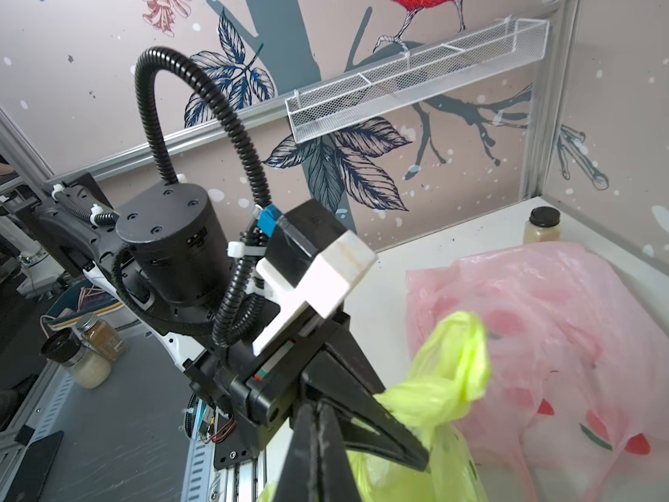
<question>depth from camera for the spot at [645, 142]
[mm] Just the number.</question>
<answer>560</answer>
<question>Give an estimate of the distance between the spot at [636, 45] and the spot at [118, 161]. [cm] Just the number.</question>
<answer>91.9</answer>
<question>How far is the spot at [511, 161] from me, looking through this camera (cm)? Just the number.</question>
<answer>77.1</answer>
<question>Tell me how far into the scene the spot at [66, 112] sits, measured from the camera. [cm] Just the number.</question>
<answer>50.8</answer>
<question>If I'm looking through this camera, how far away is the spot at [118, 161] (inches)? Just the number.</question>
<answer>21.5</answer>
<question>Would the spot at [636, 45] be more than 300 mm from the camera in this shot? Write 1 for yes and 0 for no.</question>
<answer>1</answer>
